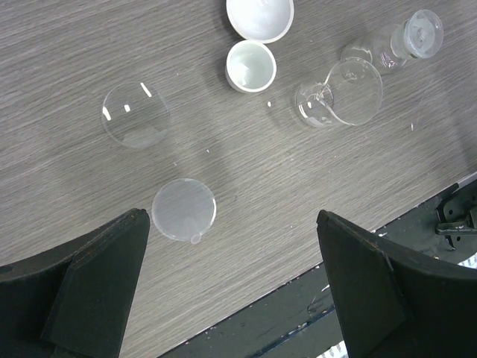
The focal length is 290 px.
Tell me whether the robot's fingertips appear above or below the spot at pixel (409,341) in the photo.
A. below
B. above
B
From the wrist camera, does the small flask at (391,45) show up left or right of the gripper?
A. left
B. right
B
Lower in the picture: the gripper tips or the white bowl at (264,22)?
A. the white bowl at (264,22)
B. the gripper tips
B
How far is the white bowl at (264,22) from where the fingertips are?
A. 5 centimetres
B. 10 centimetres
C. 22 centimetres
C
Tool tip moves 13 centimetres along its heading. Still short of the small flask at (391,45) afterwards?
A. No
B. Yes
B
